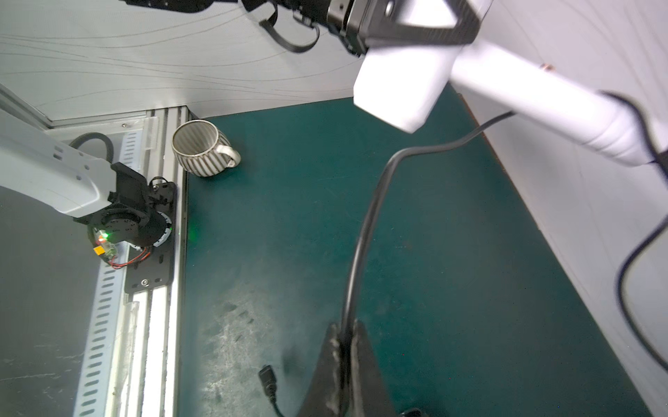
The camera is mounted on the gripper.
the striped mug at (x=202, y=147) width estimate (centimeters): 10.0
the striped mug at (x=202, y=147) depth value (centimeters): 49.4
